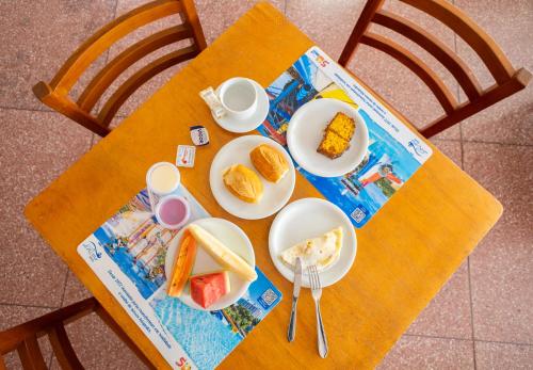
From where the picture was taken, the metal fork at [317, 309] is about 104.1 centimetres away.
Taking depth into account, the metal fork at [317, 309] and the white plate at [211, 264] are 23.6 centimetres apart.
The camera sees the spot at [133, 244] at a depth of 109.0 centimetres.
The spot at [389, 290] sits 106.8 centimetres from the camera.
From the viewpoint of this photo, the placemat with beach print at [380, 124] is 114.3 centimetres away.
